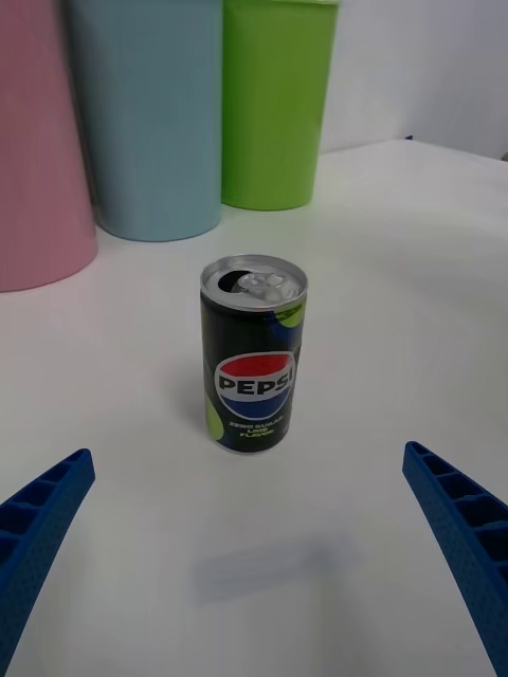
The camera is separated from the can at <253, 354> by 19.9 centimetres.
Relative to the camera, pixel <404, 420> sits at a depth of 26.8 centimetres.
Taking depth into account, pixel <239, 278> and the can at <253, 354> are 3.9 centimetres apart.
Between pixel <378, 135> and pixel <32, 203>, the one closer to the camera is pixel <32, 203>.
